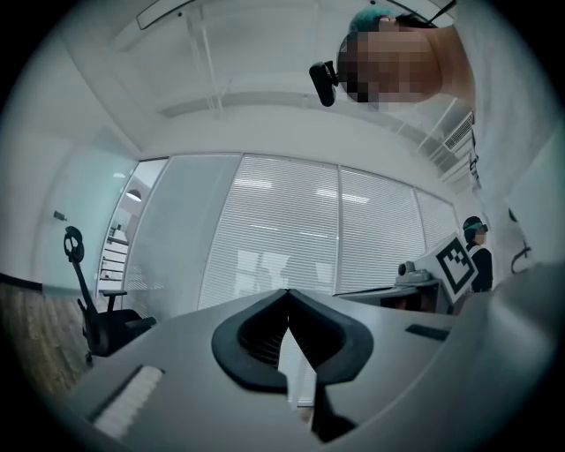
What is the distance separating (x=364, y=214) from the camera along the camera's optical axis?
1.20m

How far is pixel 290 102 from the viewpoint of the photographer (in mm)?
1748

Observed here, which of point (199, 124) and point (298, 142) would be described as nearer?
point (298, 142)

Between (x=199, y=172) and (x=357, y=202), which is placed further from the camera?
(x=199, y=172)

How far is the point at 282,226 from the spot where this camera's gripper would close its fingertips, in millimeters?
1052

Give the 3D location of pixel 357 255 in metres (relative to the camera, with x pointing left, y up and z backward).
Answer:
(-0.652, -0.271, -1.074)

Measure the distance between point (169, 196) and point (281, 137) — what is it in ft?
5.04

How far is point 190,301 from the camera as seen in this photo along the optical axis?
927 millimetres

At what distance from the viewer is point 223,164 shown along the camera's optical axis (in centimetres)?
140.4

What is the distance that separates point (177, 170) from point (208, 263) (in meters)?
1.33

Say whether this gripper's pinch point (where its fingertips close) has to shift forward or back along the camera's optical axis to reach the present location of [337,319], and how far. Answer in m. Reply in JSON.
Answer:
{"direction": "back", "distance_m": 0.048}

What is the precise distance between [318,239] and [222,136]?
1807 millimetres

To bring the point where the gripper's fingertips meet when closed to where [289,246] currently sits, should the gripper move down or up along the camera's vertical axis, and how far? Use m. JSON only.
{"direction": "down", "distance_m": 0.129}

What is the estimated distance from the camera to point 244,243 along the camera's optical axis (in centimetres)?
110.9

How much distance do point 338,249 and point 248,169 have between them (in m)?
1.23

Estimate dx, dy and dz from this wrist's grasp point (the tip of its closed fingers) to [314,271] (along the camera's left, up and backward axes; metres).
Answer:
(-0.247, -0.326, -0.925)

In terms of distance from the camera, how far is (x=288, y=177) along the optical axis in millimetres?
1339

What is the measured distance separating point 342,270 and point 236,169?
4.875 ft

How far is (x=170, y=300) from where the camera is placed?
3.009ft

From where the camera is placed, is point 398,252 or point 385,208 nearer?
point 398,252

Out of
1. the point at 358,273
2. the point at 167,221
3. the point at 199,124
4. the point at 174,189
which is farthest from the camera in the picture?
the point at 199,124

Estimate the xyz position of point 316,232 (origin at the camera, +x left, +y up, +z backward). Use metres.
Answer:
(-0.291, -0.067, -1.144)

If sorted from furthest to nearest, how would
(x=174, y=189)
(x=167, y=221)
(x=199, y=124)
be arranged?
1. (x=199, y=124)
2. (x=174, y=189)
3. (x=167, y=221)

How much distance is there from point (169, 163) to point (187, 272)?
5.164 feet

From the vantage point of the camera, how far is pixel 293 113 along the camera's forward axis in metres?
1.69

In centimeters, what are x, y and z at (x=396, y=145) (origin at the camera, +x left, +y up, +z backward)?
(-180.8, 127.6, -154.4)

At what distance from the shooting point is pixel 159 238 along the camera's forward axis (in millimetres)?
1106
